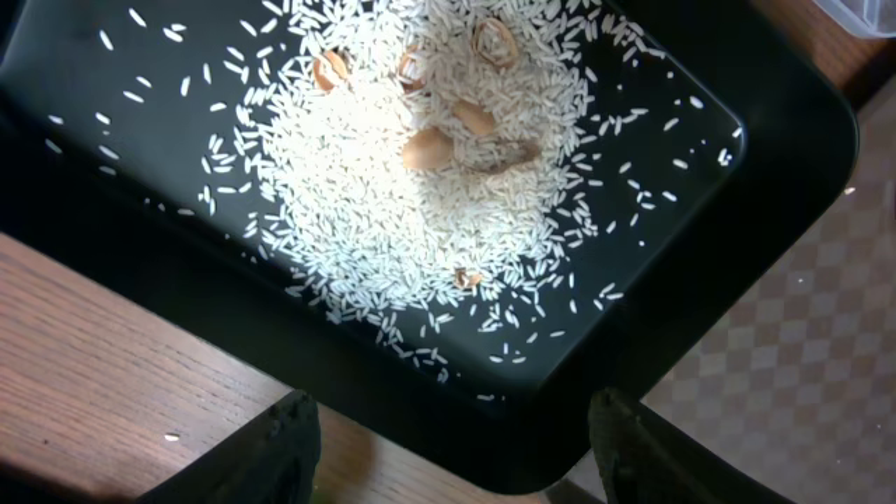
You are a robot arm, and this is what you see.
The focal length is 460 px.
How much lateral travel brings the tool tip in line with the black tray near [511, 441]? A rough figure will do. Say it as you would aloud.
Three centimetres right.
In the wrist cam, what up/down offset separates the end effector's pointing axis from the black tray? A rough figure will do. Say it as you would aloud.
Ten centimetres down.
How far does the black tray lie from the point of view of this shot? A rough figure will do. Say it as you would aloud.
Twenty-one centimetres.
